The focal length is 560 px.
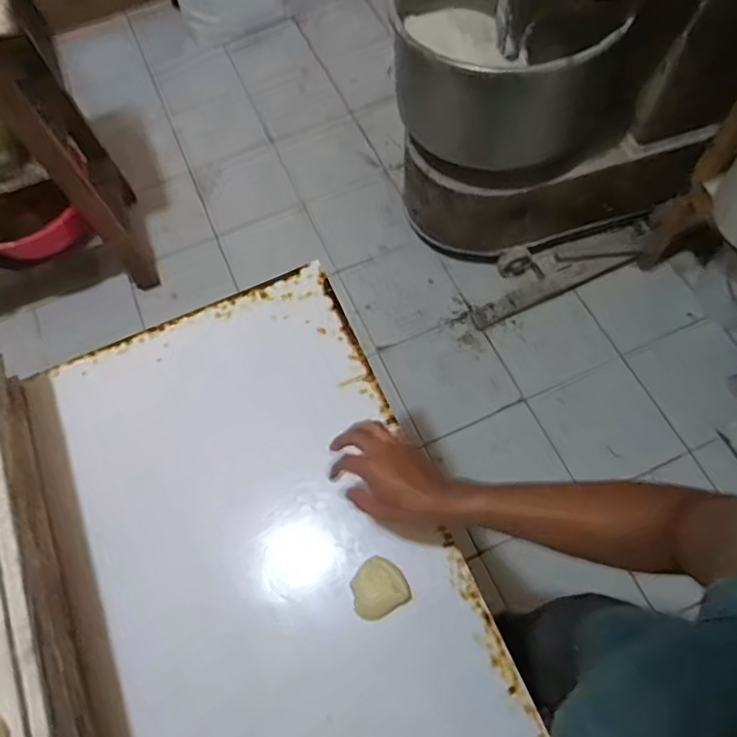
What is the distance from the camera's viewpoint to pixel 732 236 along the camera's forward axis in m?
1.286

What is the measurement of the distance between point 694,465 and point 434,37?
118.7 centimetres

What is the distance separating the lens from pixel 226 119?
198.4 centimetres

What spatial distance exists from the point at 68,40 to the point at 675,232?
2.249 m

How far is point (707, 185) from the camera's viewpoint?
4.177ft

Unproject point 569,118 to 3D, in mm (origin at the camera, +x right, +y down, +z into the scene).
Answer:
(446, -556, 1253)

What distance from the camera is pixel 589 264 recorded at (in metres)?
1.632

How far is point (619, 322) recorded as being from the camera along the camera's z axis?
5.267 feet

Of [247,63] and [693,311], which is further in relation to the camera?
[247,63]

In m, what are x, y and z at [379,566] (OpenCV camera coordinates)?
(0.011, 0.211, 0.601)

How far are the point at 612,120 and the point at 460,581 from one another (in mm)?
1130

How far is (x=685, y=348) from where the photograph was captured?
1535 millimetres

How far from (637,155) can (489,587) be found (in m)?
1.130

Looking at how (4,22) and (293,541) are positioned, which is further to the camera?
(4,22)

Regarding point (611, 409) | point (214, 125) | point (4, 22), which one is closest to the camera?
point (4, 22)

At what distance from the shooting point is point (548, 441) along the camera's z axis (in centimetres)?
147.8

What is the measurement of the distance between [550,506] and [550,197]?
132.3 centimetres

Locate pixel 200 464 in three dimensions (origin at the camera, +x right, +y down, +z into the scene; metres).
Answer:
(-0.221, 0.126, 0.740)

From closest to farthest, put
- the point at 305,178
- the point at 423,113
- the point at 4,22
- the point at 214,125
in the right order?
1. the point at 4,22
2. the point at 423,113
3. the point at 305,178
4. the point at 214,125

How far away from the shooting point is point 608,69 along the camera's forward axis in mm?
1143

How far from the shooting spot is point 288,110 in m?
2.017

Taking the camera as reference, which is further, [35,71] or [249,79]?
[249,79]

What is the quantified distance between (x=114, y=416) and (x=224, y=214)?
124.3cm
